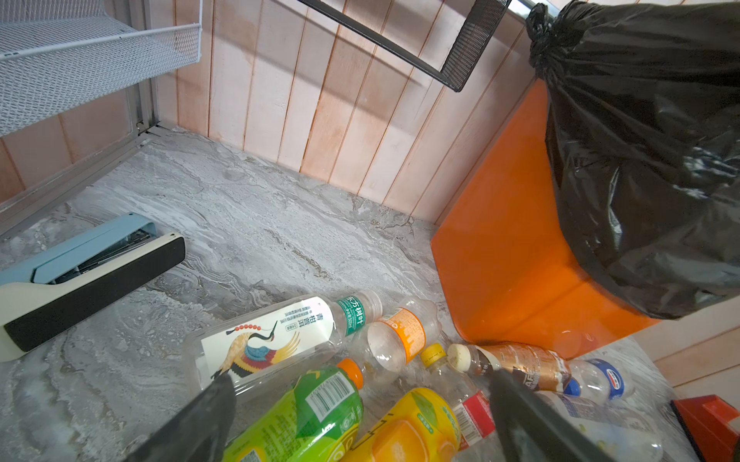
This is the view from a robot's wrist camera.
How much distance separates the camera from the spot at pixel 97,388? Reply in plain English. Along the camera's viewing axis, the spot at pixel 97,388 is 20.8 cm out.
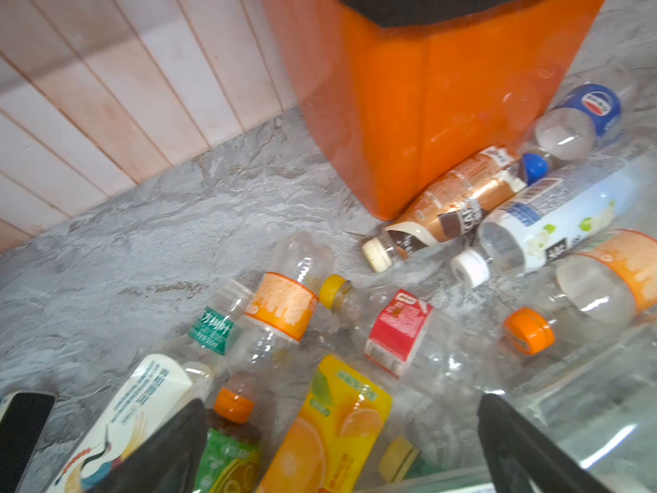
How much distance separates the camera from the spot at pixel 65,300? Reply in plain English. Along the camera's viewing axis, the spot at pixel 65,300 is 37.6 cm out.
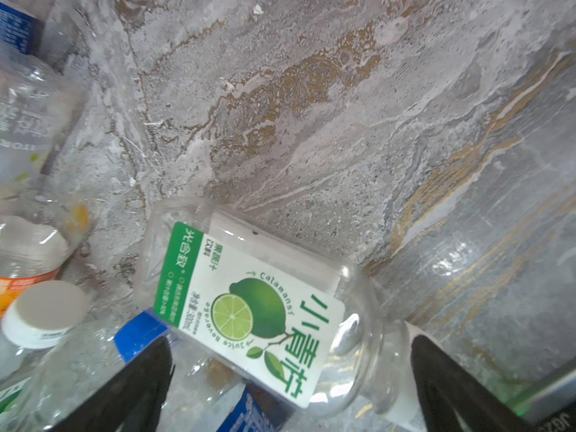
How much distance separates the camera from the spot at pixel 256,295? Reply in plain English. Along the camera's viewing axis, the spot at pixel 256,295 is 11.3 cm out.
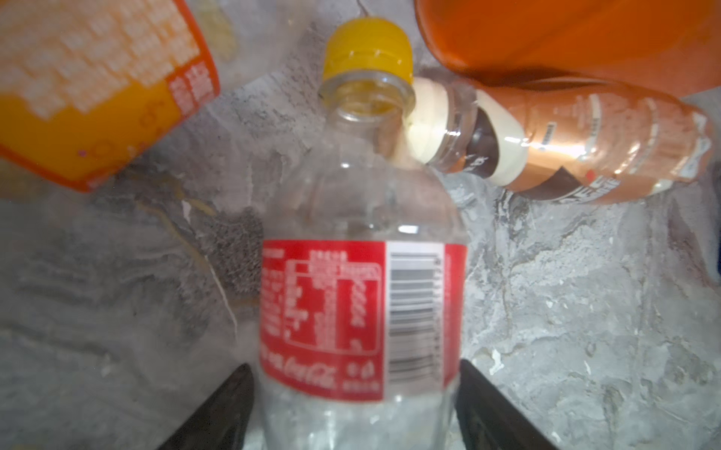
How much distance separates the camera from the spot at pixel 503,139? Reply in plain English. Along the camera's viewing axis, the spot at pixel 503,139 is 10.6 cm out.
